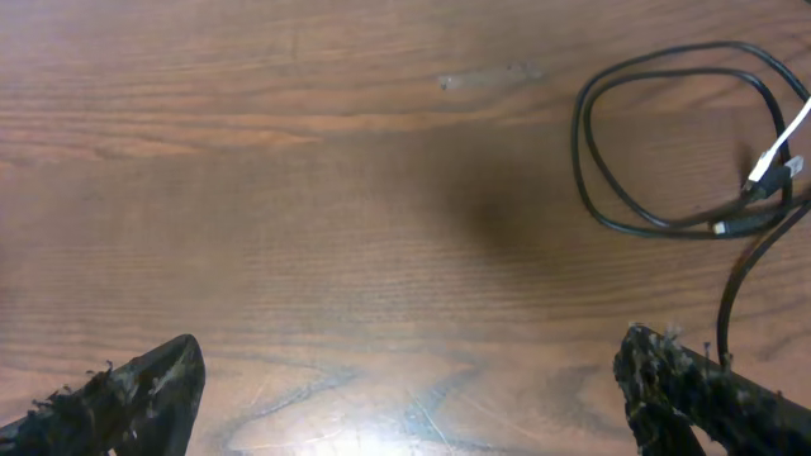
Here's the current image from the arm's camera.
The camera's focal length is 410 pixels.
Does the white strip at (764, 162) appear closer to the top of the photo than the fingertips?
Yes.
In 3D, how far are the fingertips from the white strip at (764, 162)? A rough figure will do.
32 centimeters.
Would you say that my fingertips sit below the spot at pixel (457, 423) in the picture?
No.
